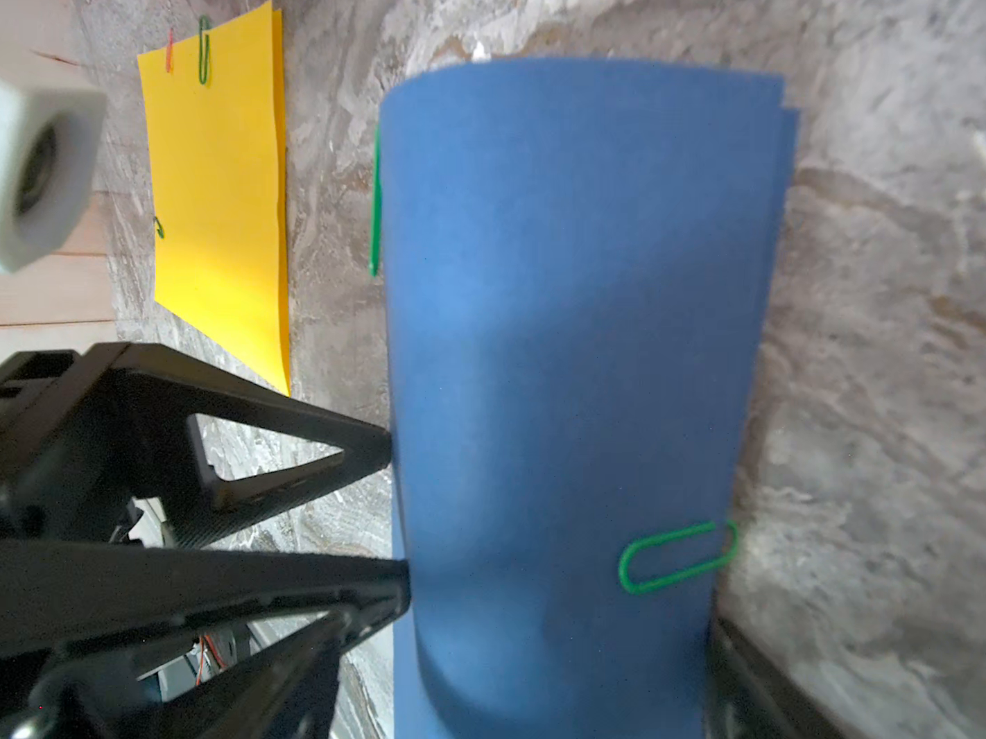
For the next grasp on the yellow document near <215, 191>, shift left or shift right? Answer: left
How far does the hand need to go straight ahead to be even with the yellow document near <215, 191>? No need to be exact. Answer: 20 cm
Work out whether, in its camera frame, the gripper shifts up or down to point straight at the yellow document near <215, 191>. Answer: up
